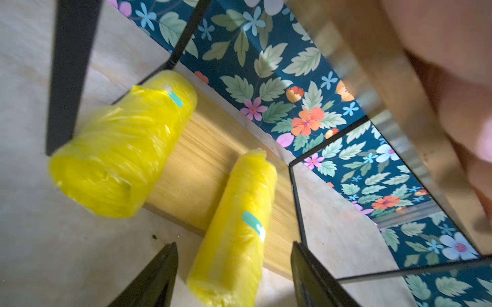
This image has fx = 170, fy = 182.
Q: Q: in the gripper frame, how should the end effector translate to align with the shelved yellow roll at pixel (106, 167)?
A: left 6.8 centimetres, up 4.2 centimetres
